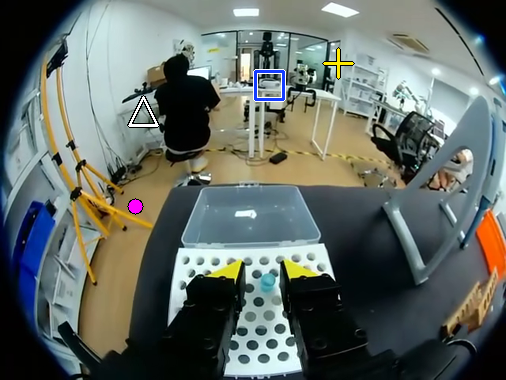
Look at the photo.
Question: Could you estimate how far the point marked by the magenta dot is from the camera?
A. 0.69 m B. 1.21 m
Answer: B. 1.21 m

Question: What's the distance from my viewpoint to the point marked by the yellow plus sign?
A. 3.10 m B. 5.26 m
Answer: A. 3.10 m

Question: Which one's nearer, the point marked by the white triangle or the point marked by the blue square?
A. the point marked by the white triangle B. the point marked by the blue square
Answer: B. the point marked by the blue square

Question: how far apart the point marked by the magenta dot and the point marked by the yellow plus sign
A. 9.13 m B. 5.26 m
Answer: B. 5.26 m

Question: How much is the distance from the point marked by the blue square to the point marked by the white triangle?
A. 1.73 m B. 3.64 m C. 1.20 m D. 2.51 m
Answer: A. 1.73 m

